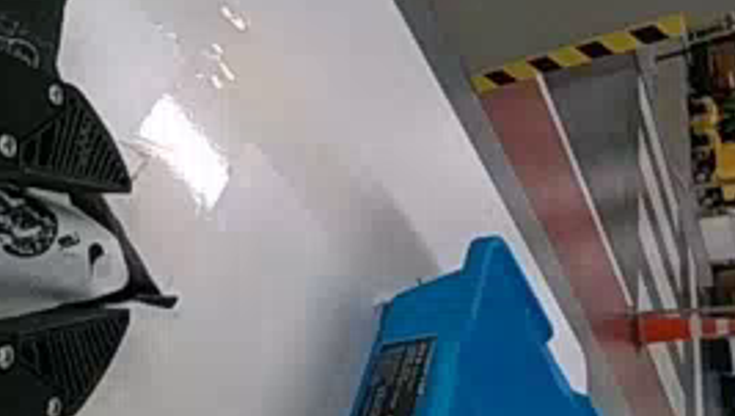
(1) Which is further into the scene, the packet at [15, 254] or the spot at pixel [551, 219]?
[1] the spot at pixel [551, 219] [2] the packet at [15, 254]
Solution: 1
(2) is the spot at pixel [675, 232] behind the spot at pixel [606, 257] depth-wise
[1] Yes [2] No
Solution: 1
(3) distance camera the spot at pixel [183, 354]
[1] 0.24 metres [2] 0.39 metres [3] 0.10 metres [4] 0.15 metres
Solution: 1
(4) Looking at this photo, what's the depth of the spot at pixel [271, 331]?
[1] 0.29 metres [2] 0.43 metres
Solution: 1
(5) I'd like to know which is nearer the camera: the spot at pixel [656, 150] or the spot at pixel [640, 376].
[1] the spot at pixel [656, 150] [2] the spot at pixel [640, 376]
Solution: 2
